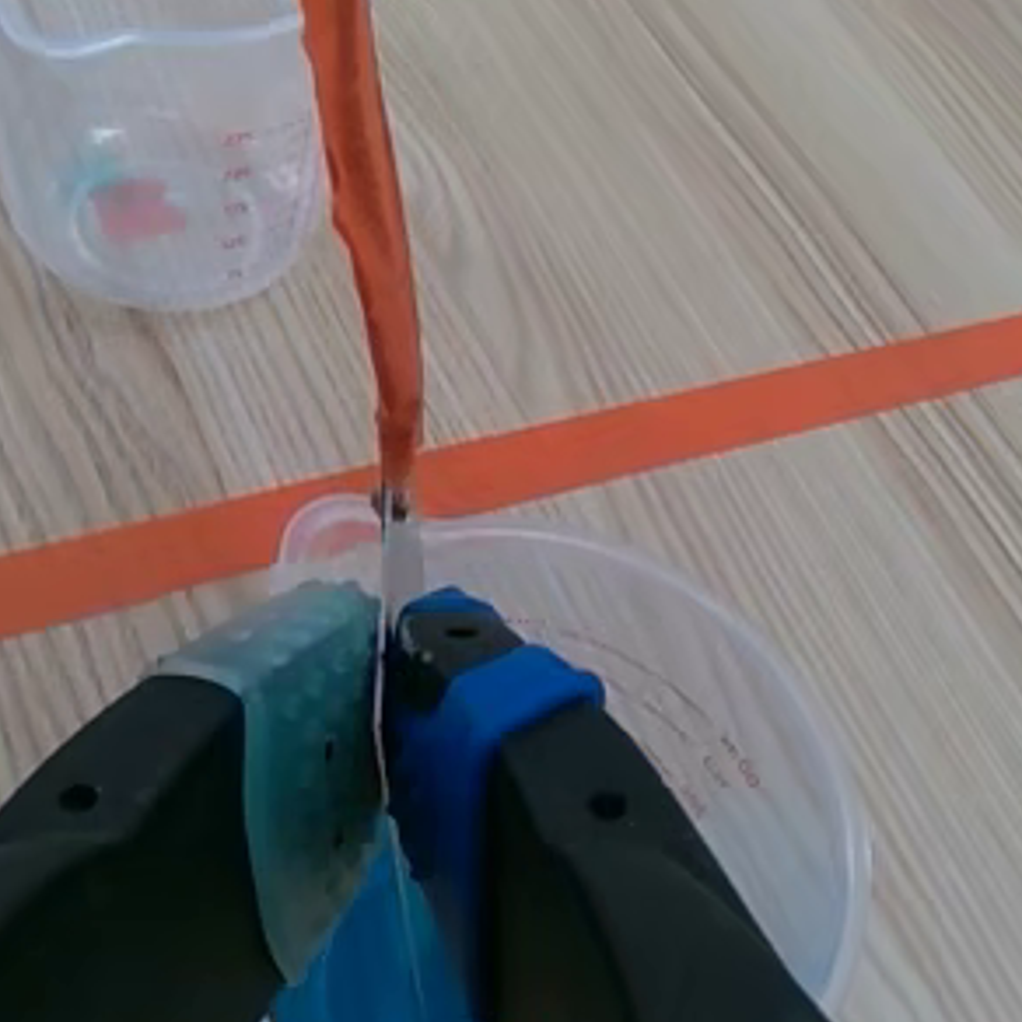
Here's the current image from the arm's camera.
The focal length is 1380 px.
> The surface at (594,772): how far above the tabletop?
0.168 m
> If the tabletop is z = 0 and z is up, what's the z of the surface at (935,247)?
0.000 m
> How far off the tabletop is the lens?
0.253 m
